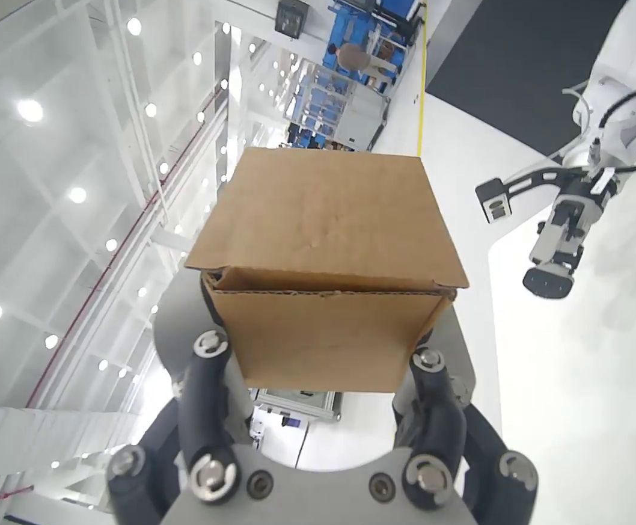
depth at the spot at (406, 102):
191.2 inches
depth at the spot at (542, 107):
37.2 inches
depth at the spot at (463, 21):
34.5 inches
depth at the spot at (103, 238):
274.8 inches
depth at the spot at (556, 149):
40.6 inches
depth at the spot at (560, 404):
17.2 inches
